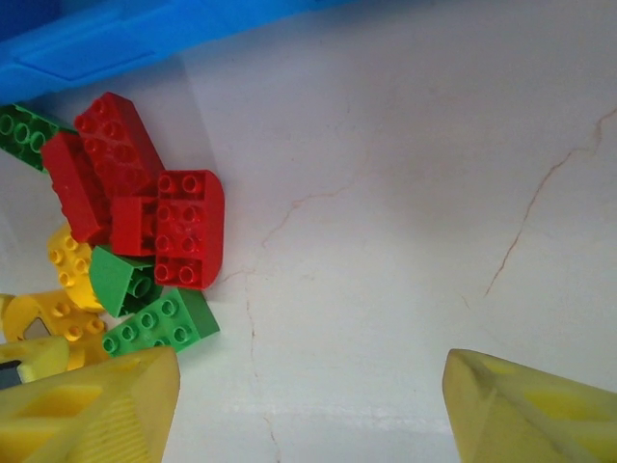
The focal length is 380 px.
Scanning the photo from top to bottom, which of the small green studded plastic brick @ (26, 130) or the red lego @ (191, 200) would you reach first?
The small green studded plastic brick
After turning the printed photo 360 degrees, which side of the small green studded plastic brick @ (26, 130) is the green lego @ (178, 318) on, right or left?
Right
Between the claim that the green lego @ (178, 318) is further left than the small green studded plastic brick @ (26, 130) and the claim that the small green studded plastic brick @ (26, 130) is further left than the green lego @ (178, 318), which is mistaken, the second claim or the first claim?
The first claim
